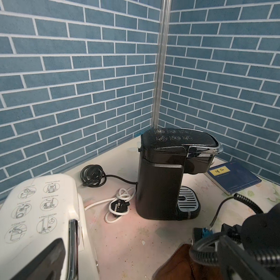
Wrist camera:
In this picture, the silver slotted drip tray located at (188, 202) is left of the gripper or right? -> right
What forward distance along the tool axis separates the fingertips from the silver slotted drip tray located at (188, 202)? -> about 31.0 centimetres
